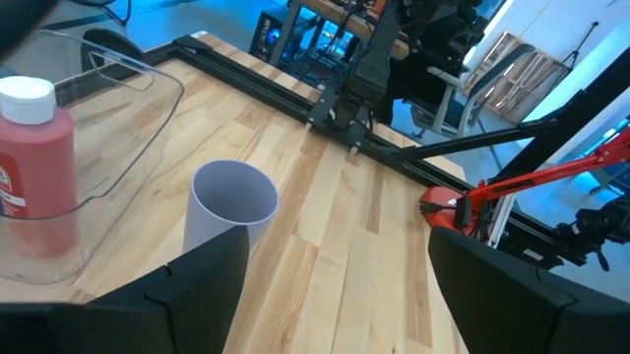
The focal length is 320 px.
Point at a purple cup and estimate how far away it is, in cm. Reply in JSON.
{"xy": [234, 197], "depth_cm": 32.0}
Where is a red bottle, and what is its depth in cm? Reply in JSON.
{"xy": [37, 177], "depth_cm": 23.1}
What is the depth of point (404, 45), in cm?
168.9
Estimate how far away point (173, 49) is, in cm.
63.1
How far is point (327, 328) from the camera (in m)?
0.360
